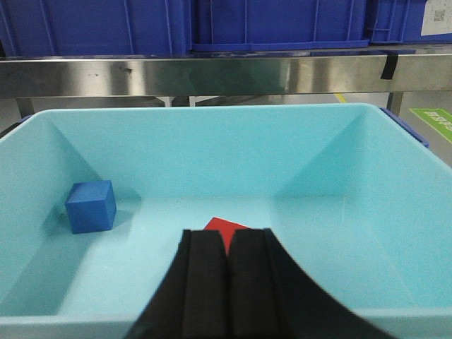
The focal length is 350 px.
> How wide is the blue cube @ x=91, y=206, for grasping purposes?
4.5 cm
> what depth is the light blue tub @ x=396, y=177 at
27.5 cm
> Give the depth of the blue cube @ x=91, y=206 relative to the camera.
30.7 cm
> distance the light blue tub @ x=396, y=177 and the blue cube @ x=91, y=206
25.5 cm
